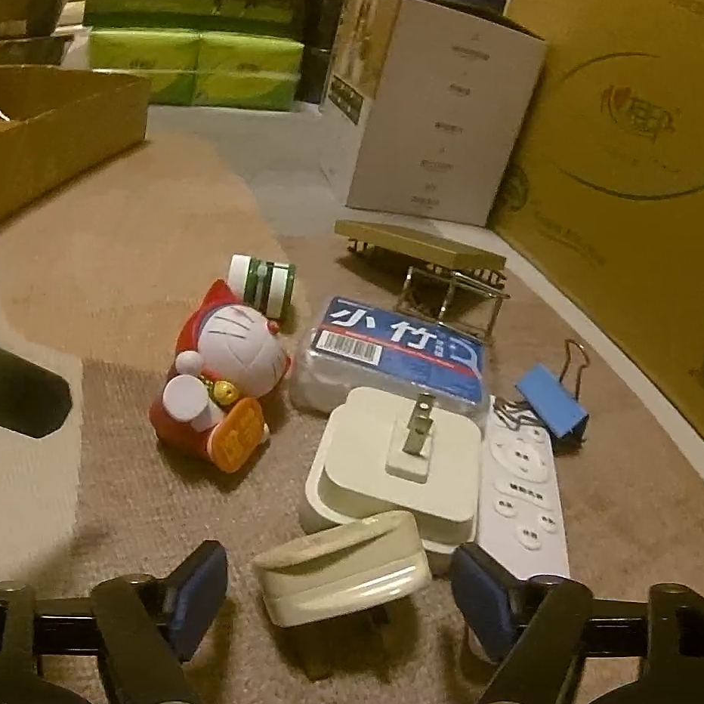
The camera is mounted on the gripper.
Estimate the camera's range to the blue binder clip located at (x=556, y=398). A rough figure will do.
Estimated at 0.27 meters.
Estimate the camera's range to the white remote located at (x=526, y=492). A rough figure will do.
Estimated at 0.22 meters.
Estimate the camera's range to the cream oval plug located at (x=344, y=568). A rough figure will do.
Estimated at 0.15 meters.
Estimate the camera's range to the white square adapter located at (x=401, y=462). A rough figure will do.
Estimated at 0.20 meters.
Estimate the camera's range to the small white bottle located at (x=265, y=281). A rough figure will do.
Estimated at 0.27 meters.
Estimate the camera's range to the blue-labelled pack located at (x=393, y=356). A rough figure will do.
Estimated at 0.24 meters.
